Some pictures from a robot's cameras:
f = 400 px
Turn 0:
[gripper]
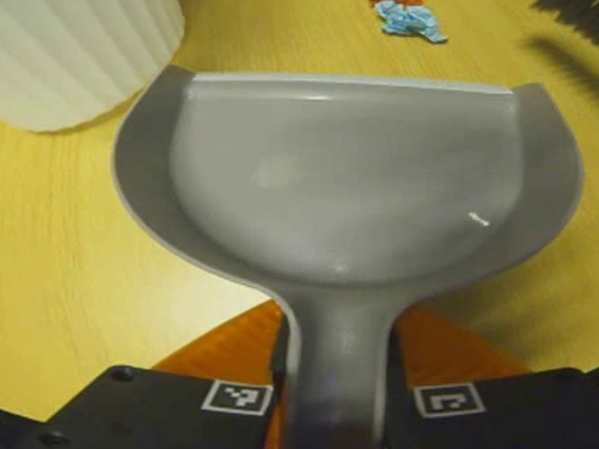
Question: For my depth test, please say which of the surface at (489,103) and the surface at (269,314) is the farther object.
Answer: The surface at (489,103).

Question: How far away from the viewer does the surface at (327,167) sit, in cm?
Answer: Approx. 18.0 cm.

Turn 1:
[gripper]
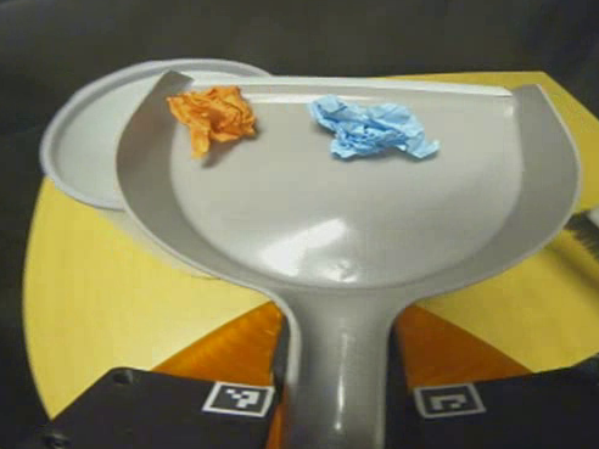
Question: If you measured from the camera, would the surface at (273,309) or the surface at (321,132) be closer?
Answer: The surface at (273,309).

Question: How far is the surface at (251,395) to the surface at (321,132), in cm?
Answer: Approx. 14.1 cm.

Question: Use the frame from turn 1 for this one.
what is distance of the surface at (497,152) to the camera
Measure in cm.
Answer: Approx. 16.6 cm.

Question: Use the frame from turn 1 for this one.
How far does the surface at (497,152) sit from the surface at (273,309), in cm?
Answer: Approx. 13.2 cm.

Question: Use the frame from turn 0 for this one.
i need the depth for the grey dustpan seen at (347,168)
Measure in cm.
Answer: Approx. 17.9 cm.

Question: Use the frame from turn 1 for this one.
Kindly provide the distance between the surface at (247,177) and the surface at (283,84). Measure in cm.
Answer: Approx. 6.0 cm.

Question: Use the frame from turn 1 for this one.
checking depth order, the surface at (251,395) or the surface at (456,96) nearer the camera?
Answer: The surface at (251,395).

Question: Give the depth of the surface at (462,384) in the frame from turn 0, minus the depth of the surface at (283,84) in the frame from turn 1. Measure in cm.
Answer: -10.6 cm.

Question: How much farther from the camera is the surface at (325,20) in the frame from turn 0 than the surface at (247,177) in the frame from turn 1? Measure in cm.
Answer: 9.6 cm.

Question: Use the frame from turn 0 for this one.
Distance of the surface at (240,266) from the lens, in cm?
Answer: Approx. 15.5 cm.

